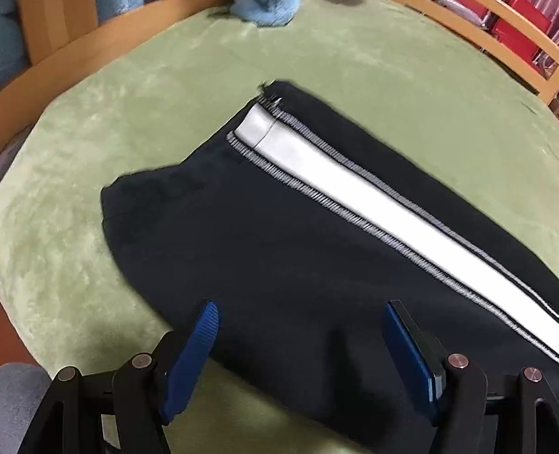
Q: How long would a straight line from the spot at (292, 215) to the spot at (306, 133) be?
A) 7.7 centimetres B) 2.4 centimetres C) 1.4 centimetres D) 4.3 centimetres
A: A)
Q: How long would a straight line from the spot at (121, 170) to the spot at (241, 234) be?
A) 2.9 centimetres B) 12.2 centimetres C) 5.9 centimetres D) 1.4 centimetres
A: B)
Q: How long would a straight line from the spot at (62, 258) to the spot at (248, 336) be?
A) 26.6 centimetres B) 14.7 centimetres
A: B)
